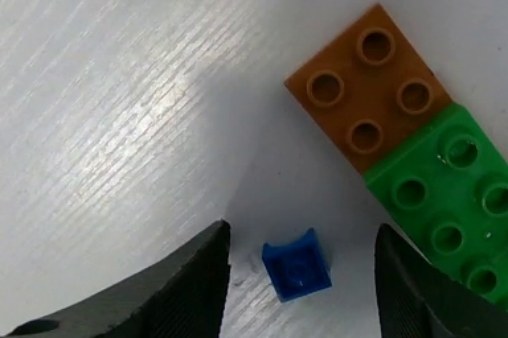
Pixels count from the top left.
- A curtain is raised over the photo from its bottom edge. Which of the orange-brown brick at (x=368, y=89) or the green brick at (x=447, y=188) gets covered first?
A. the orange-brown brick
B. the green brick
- B
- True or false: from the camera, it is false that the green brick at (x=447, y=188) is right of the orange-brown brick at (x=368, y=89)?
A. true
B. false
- B
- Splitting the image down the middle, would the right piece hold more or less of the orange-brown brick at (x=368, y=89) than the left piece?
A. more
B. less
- A
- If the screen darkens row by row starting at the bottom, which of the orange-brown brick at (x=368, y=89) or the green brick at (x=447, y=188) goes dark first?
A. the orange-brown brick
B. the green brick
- B
